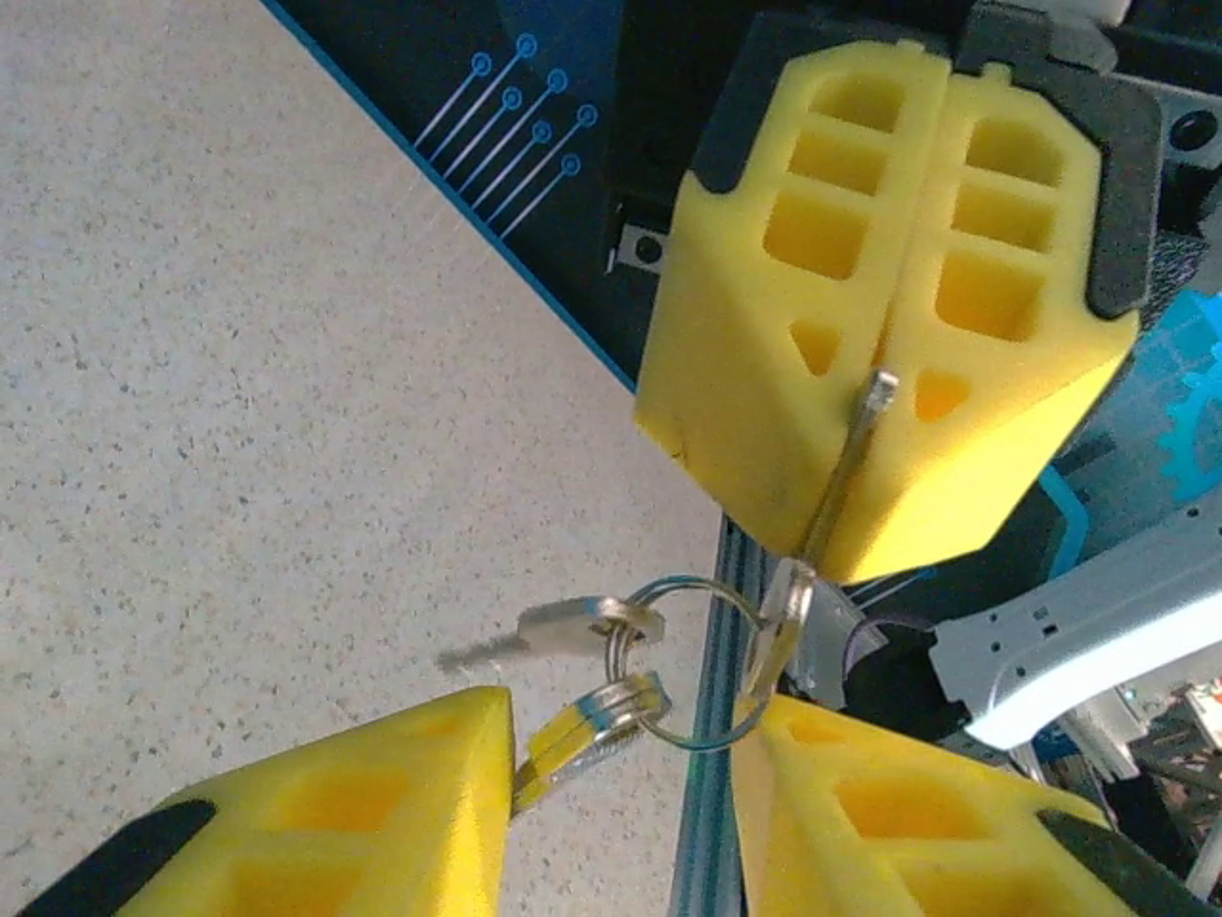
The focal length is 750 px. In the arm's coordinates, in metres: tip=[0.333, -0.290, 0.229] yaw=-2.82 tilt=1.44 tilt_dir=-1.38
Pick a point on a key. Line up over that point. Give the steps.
Key: pixel (852, 459)
Where the gripper would land: (620, 730)
Gap right in the image ≈ -0.013 m (as if seen from straight overhead; perspective puts the point's pixel right of the landing spot)
Gap up in the image ≈ 0.001 m
Image right, in the arm's axes = (cos(yaw), sin(yaw)) = (cos(-2.82), sin(-2.82)) = (-0.949, -0.316)
Image up, in the arm's axes = (-sin(yaw), cos(yaw)) = (0.316, -0.949)
Move = gap right × image right + gap up × image up = -0.013 × (-0.949, -0.316) + 0.001 × (0.316, -0.949) = (0.013, 0.003) m
New position = tip + move = (0.333, -0.290) + (0.013, 0.003) = (0.346, -0.287) m
Length of the move = √(0.013² + 0.003²) = 0.013 m
Lined up before moving (within 0.02 m)? 0.013 < 0.02, so yes
